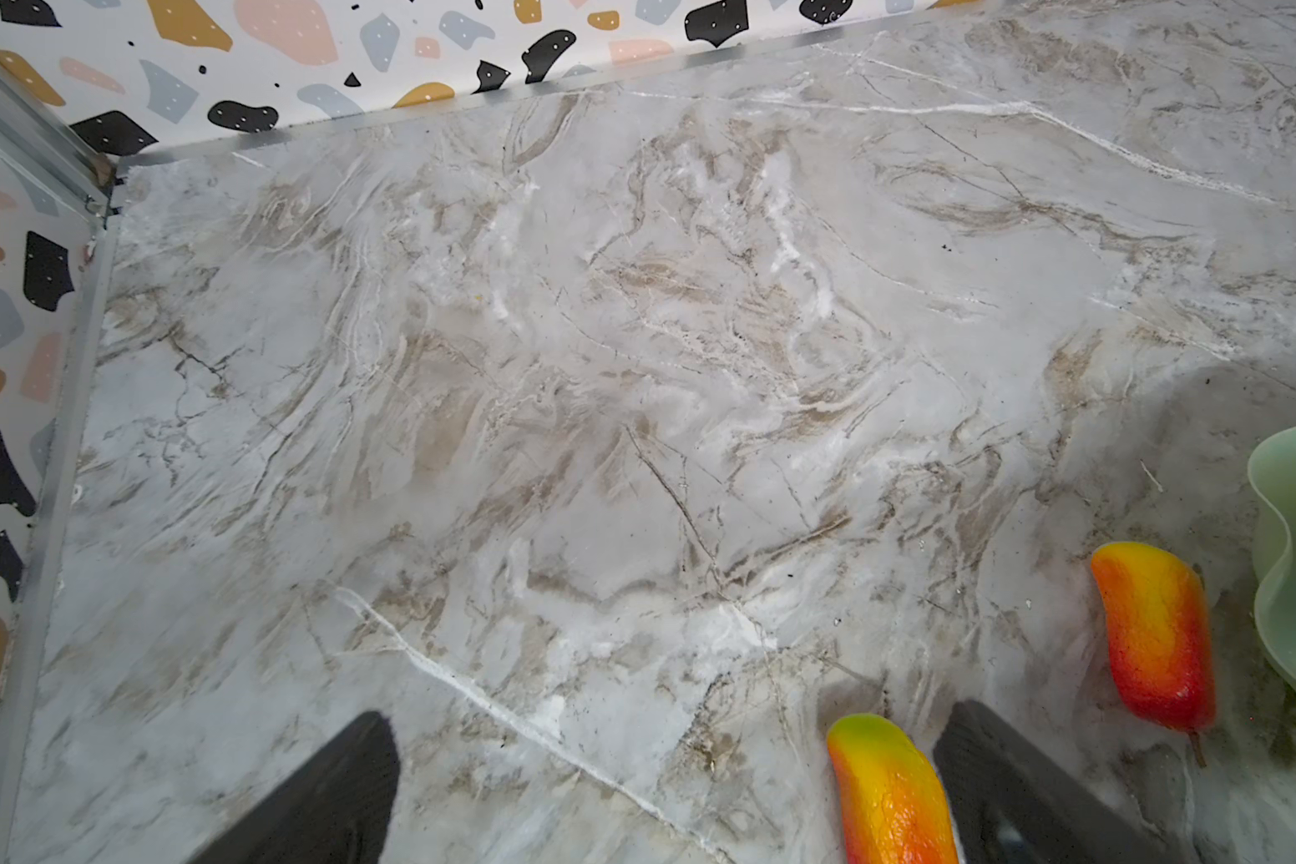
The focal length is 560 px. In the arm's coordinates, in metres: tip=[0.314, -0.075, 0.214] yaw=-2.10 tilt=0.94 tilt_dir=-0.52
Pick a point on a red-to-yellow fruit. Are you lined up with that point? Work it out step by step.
Red-to-yellow fruit: pixel (1158, 632)
Where the gripper would land if it went straight down: (669, 730)
Gap right in the image ≈ 0.227 m
Gap up in the image ≈ 0.036 m
Image right, in the arm's axes = (cos(yaw), sin(yaw)) = (cos(-2.10), sin(-2.10)) = (-0.505, -0.863)
Image up, in the arm's axes = (-sin(yaw), cos(yaw)) = (0.863, -0.505)
Move = gap right * image right + gap up * image up = 0.227 * (-0.505, -0.863) + 0.036 * (0.863, -0.505) = (-0.084, -0.214) m
New position = tip + move = (0.314, -0.075) + (-0.084, -0.214) = (0.230, -0.289) m
Distance to move = sqrt((-0.084)^2 + (-0.214)^2) = 0.230 m
Lined up (within 0.02 m)? 0.230 >= 0.02, so no
